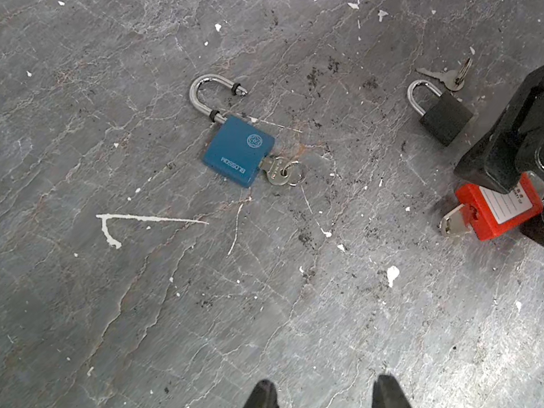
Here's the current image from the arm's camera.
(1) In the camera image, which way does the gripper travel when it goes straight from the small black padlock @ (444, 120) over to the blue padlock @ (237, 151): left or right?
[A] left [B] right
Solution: [A]
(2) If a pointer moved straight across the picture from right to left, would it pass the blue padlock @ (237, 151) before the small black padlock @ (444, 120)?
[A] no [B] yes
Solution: [A]
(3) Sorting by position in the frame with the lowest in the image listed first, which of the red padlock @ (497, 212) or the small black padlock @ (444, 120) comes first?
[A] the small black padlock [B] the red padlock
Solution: [B]
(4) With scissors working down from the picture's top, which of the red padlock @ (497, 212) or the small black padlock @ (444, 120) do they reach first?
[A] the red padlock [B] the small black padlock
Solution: [B]
